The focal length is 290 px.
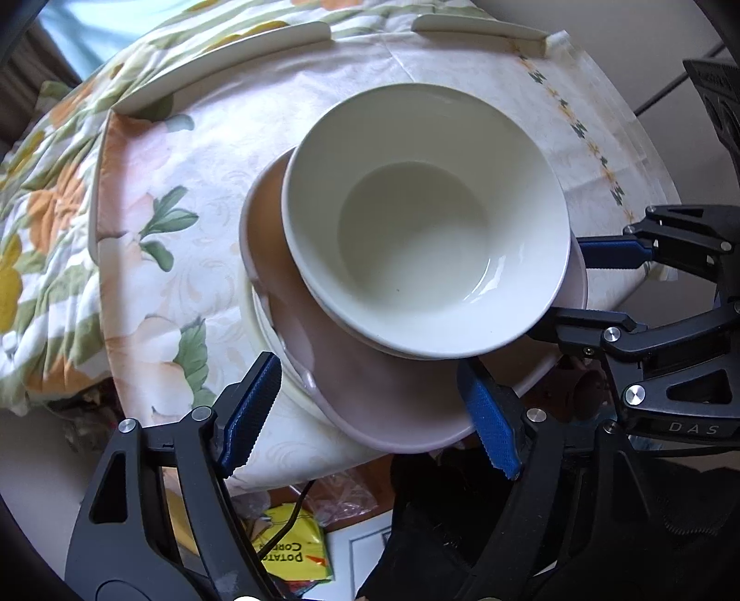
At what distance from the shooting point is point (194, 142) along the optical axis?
229mm

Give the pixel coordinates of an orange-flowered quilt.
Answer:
[46,208]

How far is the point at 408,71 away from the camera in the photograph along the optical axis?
0.852 feet

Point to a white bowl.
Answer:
(426,222)

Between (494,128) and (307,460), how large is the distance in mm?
249

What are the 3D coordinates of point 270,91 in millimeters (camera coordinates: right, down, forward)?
(-109, -212, 246)

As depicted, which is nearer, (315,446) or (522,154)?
(522,154)

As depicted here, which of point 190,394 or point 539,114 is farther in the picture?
point 539,114

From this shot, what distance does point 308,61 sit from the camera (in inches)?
9.98

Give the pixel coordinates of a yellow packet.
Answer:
(296, 550)

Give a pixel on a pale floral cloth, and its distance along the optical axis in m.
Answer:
(184,287), 0.203 m

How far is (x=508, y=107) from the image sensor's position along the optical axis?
26.1cm

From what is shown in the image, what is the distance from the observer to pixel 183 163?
0.731 feet

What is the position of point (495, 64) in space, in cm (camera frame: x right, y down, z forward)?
(18.0, -31.7, 28.8)

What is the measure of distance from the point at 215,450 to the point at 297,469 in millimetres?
160

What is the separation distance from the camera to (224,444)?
6.3cm

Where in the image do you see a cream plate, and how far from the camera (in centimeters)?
[259, 323], 17.5 centimeters

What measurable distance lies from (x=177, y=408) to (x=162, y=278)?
0.114 meters

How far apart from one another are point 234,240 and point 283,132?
116mm

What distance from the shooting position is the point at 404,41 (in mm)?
275

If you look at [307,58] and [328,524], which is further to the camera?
[328,524]

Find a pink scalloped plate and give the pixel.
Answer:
[383,407]

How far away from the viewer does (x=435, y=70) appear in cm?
26.5
